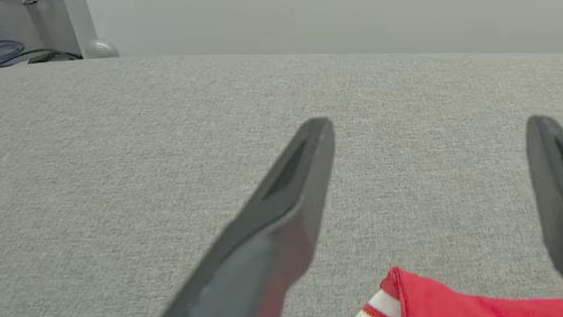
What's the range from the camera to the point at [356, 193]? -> 28.7 centimetres.
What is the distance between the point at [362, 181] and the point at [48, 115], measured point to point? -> 23.9 centimetres.
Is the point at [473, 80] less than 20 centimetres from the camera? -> No.
